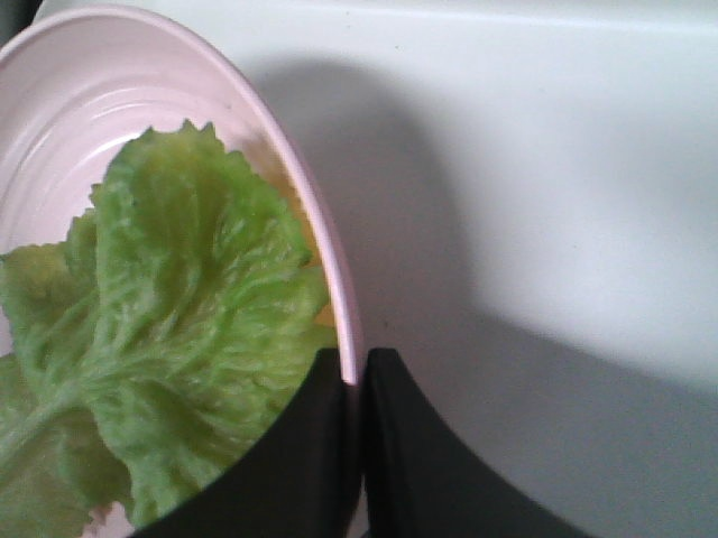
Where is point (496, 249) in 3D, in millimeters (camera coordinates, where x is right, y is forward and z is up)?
(39, 153, 0)

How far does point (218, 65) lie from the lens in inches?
5.08

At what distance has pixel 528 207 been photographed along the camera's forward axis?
151 mm

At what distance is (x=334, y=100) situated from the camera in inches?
7.46

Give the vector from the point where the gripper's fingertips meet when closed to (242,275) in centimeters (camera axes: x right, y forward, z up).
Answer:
(-2.8, 1.5, 2.4)

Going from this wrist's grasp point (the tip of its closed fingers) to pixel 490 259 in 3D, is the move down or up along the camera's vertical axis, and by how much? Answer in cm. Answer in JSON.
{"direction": "up", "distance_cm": 2.8}

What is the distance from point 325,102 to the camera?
7.52 inches

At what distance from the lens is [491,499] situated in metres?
0.067

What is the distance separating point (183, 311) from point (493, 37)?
0.117 meters

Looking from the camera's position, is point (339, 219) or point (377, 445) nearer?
point (377, 445)

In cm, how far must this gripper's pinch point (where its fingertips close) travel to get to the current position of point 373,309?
4.8

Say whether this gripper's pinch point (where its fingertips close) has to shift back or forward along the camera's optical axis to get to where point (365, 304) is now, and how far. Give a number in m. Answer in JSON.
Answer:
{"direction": "forward", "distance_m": 0.048}

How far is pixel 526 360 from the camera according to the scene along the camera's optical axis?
145 mm

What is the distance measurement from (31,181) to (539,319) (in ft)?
0.559

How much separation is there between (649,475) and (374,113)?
0.411 feet

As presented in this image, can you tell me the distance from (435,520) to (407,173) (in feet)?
0.400

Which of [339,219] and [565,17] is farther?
[339,219]

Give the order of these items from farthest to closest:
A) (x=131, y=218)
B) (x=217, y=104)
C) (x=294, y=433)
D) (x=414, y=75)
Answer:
(x=414, y=75)
(x=217, y=104)
(x=131, y=218)
(x=294, y=433)

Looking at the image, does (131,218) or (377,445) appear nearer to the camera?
(377,445)

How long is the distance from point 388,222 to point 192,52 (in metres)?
0.072

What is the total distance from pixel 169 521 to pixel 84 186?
5.99 inches

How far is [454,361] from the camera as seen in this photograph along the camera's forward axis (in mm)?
153

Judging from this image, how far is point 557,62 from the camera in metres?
0.155

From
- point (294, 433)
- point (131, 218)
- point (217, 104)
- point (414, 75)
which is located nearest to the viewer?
point (294, 433)

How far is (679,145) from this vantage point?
0.136 meters

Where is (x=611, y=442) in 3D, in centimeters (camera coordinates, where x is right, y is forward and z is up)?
(6.0, 13.2, -4.5)

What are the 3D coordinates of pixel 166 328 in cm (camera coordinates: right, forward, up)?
(-4.6, 13.7, -1.9)
